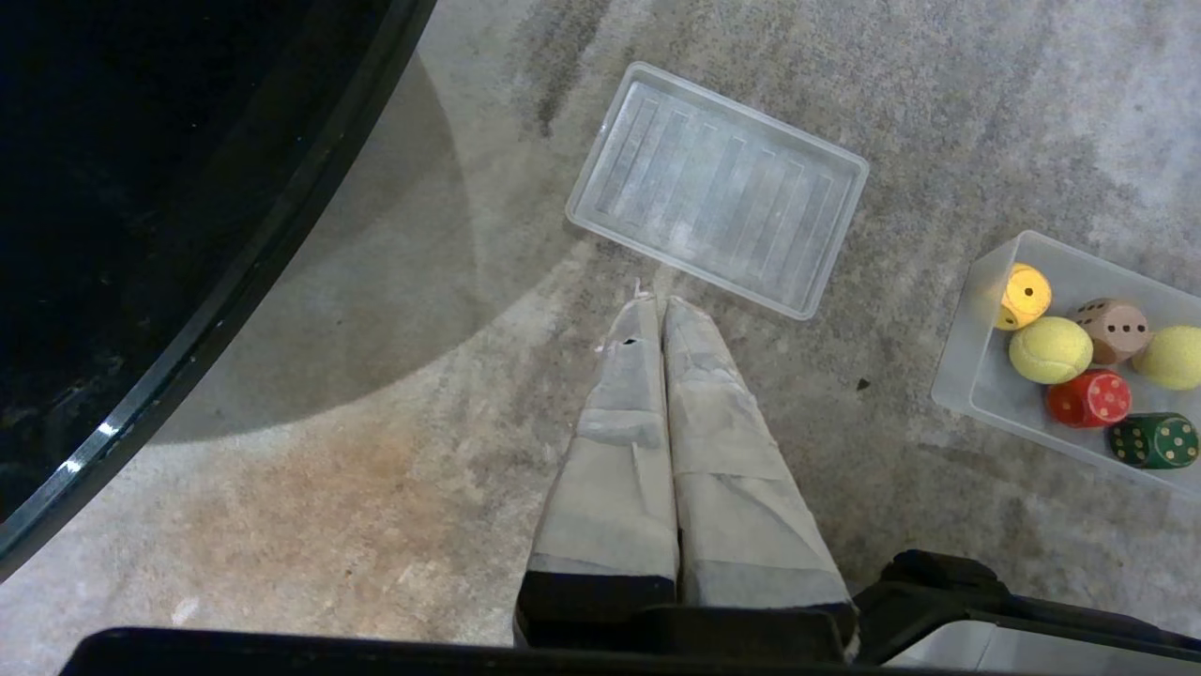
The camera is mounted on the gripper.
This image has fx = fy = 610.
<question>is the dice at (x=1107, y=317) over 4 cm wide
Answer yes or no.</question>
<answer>Yes</answer>
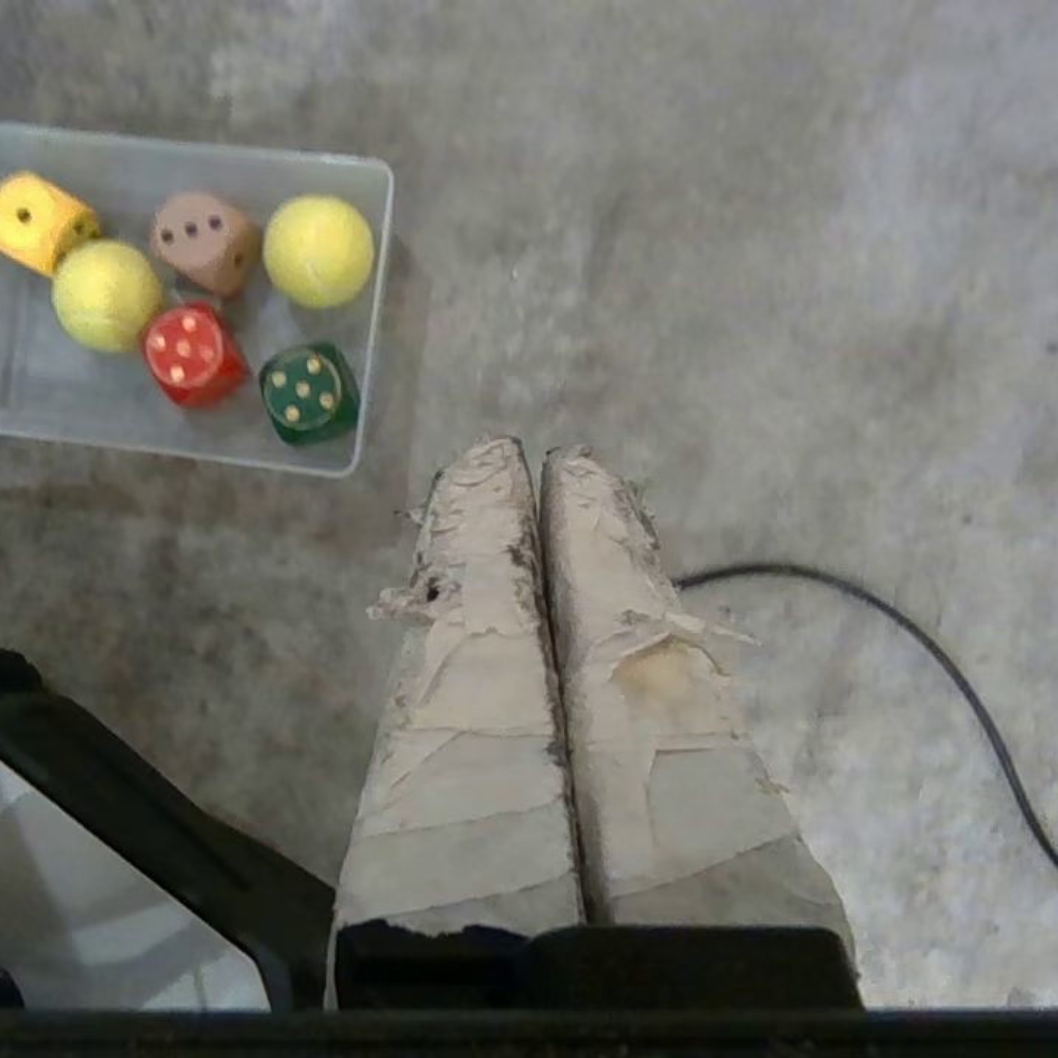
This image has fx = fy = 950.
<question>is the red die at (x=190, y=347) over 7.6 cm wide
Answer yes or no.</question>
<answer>No</answer>
